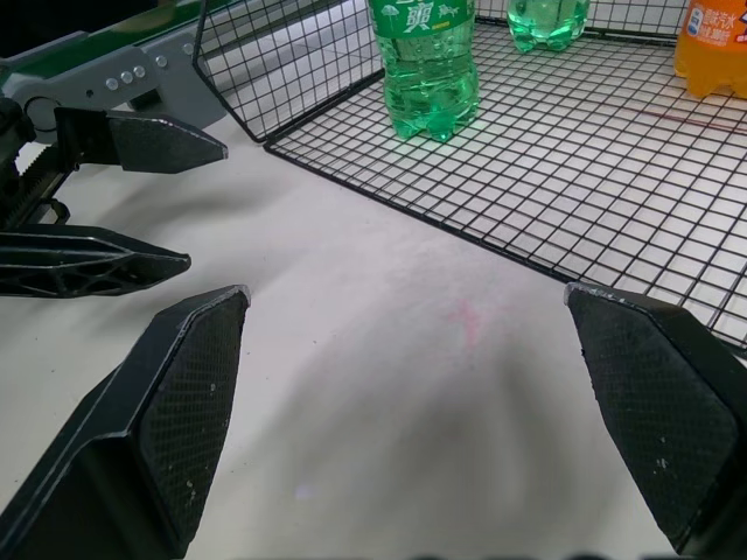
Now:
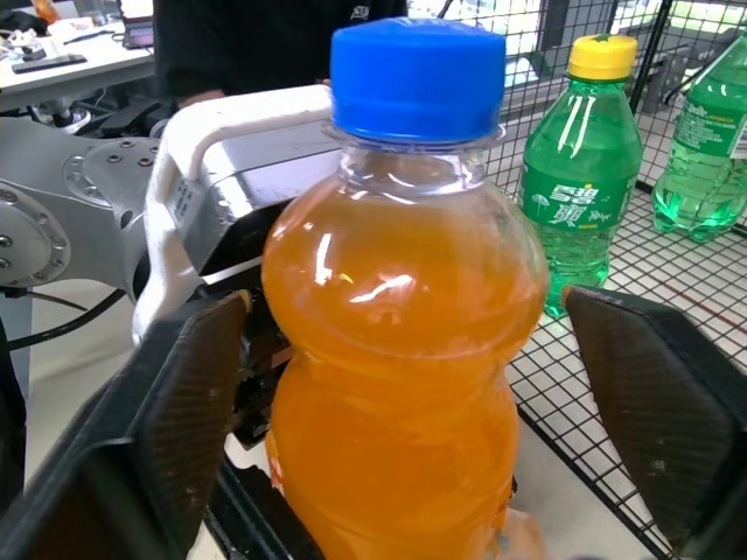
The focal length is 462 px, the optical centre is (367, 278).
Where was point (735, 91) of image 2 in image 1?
out of view
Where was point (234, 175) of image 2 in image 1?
out of view
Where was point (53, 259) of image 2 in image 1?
out of view
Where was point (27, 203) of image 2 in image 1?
out of view
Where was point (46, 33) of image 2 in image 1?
out of view
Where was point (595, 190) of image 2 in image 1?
out of view
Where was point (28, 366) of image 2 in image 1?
out of view
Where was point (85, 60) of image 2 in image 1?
out of view
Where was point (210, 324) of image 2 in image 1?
on the gripper
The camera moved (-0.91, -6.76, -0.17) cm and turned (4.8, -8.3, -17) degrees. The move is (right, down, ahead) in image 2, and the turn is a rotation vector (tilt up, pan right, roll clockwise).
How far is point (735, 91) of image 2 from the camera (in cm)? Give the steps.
In image 1: out of view, so can't triangulate
Depth: about 30.0 cm
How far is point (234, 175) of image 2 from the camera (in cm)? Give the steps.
In image 1: out of view, so can't triangulate
Depth: about 9.7 cm
